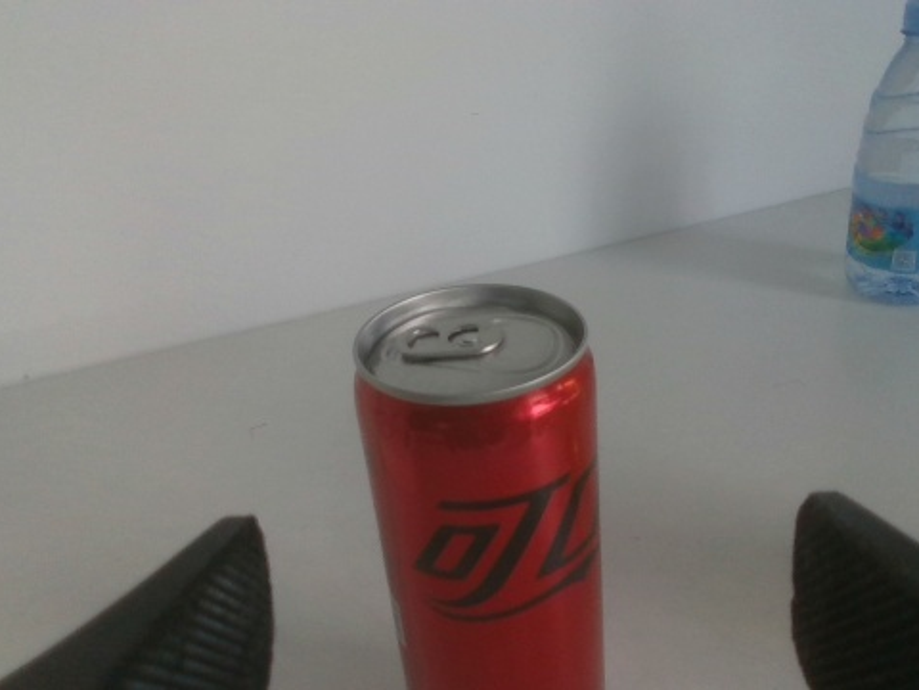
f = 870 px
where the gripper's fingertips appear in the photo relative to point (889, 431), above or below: Below
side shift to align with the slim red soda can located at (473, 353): Left: 0.012 metres
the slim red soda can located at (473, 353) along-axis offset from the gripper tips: 0.079 metres
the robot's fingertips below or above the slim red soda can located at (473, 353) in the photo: Below
